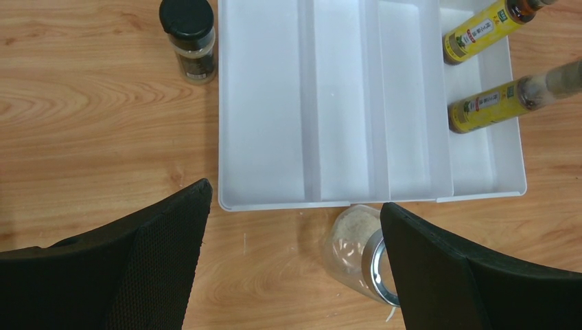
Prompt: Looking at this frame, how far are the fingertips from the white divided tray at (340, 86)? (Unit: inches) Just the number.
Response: 9.8

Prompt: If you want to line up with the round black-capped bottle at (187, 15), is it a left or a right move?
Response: left

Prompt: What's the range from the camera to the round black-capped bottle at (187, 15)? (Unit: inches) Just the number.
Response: 8.9

